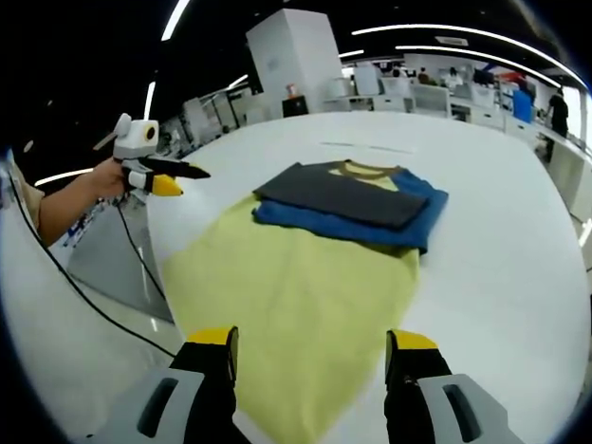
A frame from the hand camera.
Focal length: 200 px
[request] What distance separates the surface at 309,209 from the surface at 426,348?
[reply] Estimated: 0.262 m.
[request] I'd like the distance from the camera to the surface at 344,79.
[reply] Roughly 2.104 m.
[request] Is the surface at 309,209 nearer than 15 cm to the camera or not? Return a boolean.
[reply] False
